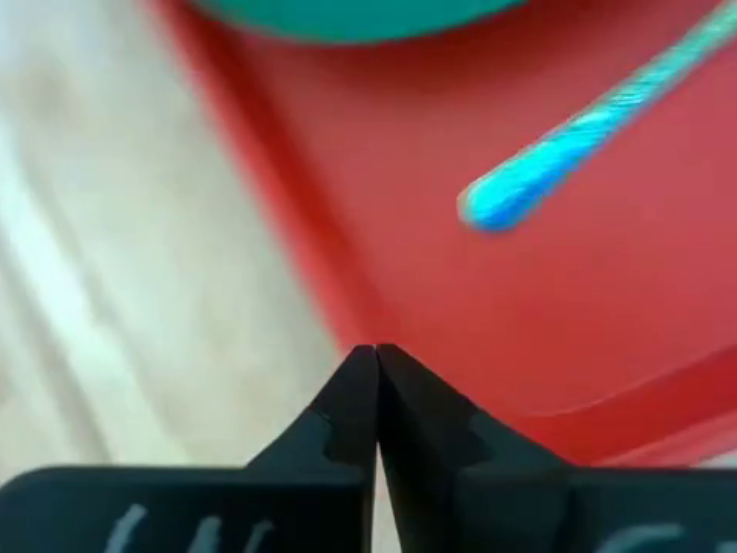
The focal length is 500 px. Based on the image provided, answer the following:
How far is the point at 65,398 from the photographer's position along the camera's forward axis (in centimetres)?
26.8

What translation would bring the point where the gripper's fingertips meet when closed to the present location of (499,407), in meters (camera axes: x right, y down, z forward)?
(0.047, 0.029, 0.079)

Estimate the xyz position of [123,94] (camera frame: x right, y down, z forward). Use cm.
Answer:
(-12.5, -9.3, 24.3)

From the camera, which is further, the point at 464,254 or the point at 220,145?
the point at 220,145

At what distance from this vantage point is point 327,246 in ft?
0.685

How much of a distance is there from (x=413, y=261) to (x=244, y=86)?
0.108m

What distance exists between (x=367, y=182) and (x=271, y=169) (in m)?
0.044

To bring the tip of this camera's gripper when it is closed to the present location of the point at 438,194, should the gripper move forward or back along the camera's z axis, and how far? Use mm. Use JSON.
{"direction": "forward", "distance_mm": 84}

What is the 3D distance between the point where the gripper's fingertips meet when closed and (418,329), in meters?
0.089

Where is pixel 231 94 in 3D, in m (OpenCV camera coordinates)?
(-0.062, -0.081, 0.219)

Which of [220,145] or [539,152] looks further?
[220,145]

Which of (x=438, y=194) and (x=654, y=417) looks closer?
(x=654, y=417)

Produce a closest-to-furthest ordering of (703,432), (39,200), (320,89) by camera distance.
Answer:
1. (703,432)
2. (320,89)
3. (39,200)

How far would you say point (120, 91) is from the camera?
0.244 metres

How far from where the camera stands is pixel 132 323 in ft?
0.814

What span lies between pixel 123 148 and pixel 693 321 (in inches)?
10.01

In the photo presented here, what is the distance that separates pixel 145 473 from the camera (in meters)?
0.035

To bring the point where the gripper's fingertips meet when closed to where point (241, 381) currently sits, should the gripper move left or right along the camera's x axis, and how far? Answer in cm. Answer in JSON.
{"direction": "left", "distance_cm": 5.9}

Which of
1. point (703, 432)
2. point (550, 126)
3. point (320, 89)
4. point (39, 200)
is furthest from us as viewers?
point (39, 200)

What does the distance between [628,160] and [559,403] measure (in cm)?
8.6

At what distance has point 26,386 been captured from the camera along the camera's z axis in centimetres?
27.9

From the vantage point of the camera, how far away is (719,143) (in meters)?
0.164

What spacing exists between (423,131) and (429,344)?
8.2 cm

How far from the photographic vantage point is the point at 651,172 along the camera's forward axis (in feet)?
0.560

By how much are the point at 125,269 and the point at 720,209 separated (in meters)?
0.251

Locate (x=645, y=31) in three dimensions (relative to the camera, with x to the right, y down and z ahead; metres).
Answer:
(0.089, -0.079, 0.169)

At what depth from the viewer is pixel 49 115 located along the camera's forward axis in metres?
0.262
